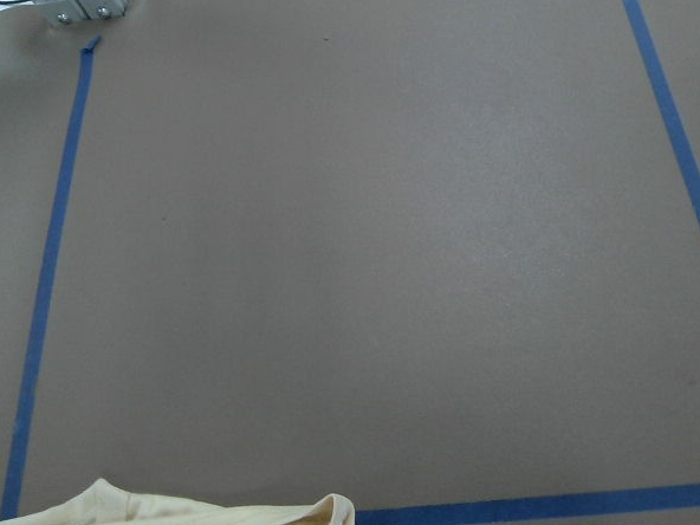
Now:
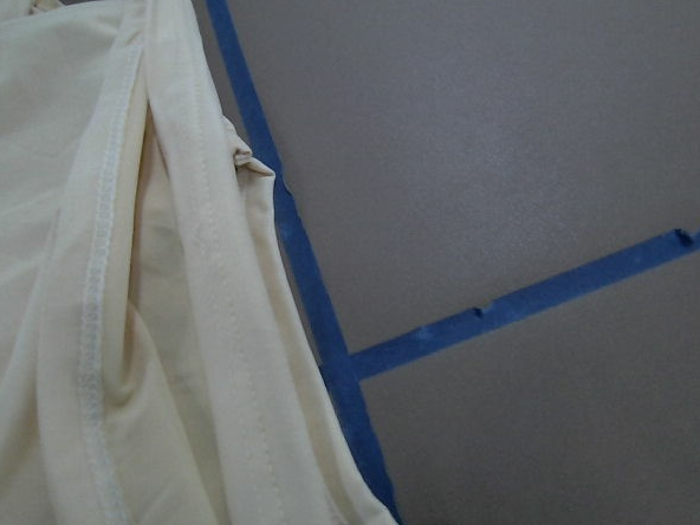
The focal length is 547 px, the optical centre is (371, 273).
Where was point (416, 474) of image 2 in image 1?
out of view
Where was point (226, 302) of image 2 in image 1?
out of view
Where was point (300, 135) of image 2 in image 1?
[61, 349]
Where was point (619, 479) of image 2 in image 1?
out of view
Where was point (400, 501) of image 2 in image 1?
out of view
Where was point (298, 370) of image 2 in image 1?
out of view
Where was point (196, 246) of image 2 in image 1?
out of view
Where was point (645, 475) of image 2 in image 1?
out of view
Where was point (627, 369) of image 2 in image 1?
out of view
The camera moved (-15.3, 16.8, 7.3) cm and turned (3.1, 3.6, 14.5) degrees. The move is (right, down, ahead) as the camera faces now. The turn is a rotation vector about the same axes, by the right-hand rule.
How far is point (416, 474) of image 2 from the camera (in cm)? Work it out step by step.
In image 1: out of view, so can't triangulate
Depth by eye ≈ 17.0 cm
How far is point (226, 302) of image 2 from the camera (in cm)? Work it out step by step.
In image 1: out of view, so can't triangulate
Depth by eye ≈ 18.9 cm
